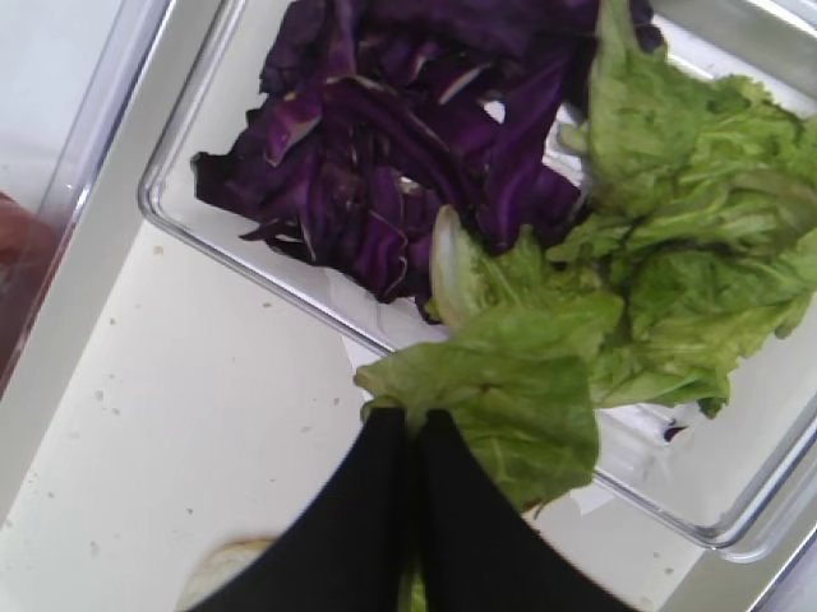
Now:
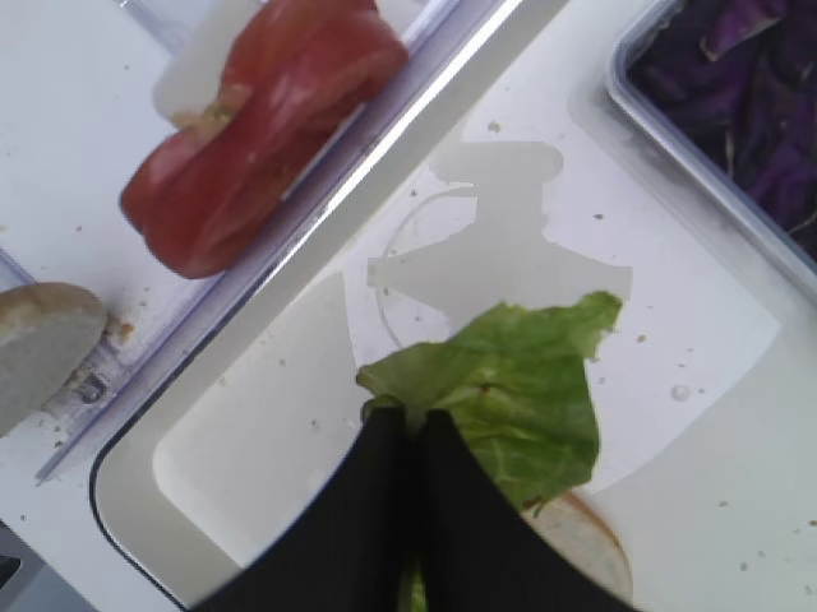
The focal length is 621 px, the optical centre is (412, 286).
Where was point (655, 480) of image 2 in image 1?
hidden
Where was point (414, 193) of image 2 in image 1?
[114, 319]
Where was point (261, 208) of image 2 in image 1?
out of view
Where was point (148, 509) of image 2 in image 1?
out of view
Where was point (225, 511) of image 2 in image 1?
out of view
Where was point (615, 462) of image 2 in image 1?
hidden
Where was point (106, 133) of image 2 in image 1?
out of view
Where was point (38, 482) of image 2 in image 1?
out of view
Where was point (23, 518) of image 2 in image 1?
out of view
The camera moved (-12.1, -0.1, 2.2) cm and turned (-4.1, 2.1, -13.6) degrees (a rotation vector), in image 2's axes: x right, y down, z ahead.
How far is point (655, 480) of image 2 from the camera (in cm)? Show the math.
Same point in image 1: hidden, so can't triangulate
Estimated depth ≈ 22.0 cm
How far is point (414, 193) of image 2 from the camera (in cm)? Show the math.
Same point in image 1: (114, 319)
Lens distortion: small
With the camera's turn undone = (114, 319) rotated by (4.1, -2.1, 13.6) degrees = (91, 200)
Shift in x = 91 - 414 = -323 px
Pixels from centre = 91 - 412 = -321 px
Depth = (focal length · move right - pixels from centre · move ahead) / shift = (621 · (-12.1) - (-321) · 2.2) / (-323) = (-7514.1 - (-706.2)) / (-323) = -6807.9 / (-323) = 21.1 cm
